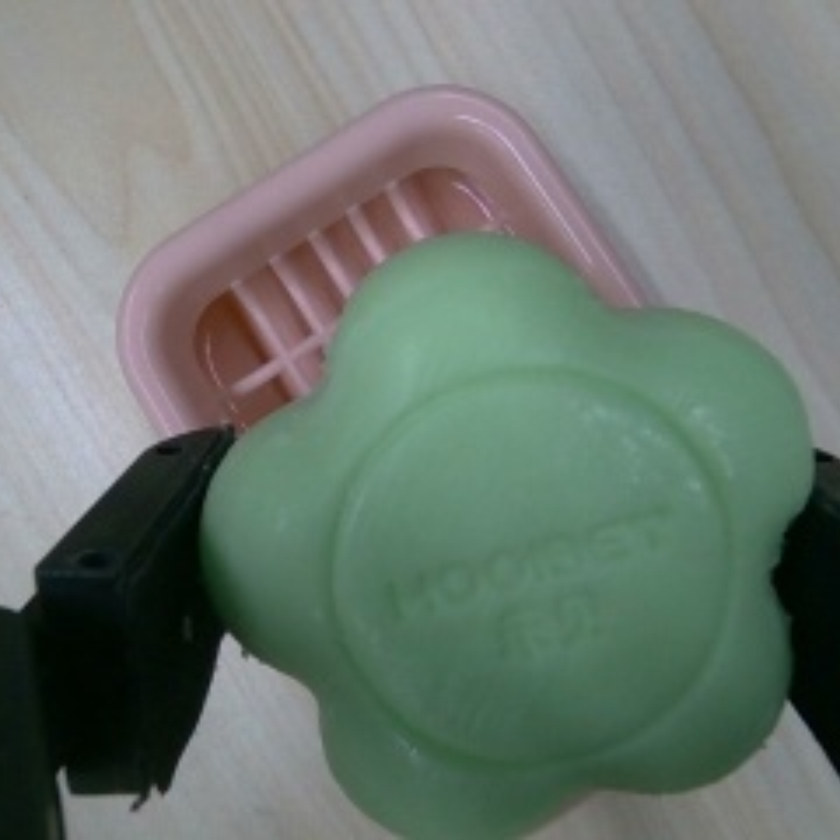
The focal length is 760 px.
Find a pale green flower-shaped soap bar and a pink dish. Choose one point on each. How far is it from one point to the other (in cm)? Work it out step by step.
Pale green flower-shaped soap bar: at (495, 519), depth ≈ 6.8 cm
Pink dish: at (439, 166), depth ≈ 13.9 cm
Offset in the image plane ≈ 5.5 cm
Depth offset = 13.9 - 6.8 = 7.1 cm
Straight-line distance = √(offset in the image plane² + depth offset²) = √(5.5² + 7.1²) = 9.0 cm
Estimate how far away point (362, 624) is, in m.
0.070
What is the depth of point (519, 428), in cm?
6.7
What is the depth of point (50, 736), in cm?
5.8
